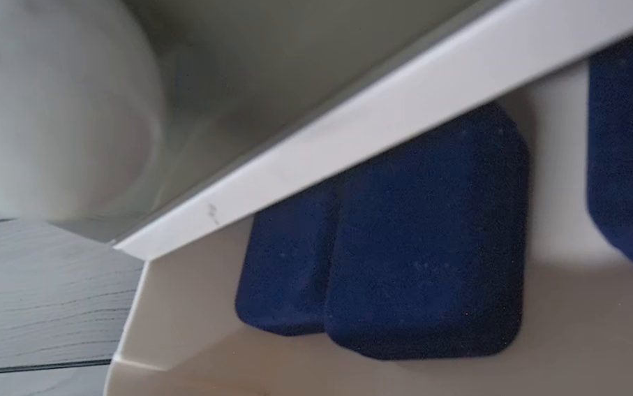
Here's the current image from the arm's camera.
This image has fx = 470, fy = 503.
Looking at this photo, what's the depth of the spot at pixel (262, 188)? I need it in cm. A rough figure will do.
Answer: Around 10 centimeters
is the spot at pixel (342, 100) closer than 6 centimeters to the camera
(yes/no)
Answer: No
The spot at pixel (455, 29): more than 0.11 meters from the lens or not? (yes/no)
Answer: No
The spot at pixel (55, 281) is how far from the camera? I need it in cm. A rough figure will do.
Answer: Around 61 centimeters
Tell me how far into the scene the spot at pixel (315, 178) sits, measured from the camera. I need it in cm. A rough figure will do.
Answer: Around 9 centimeters
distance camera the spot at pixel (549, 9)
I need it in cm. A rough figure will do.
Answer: Around 5 centimeters
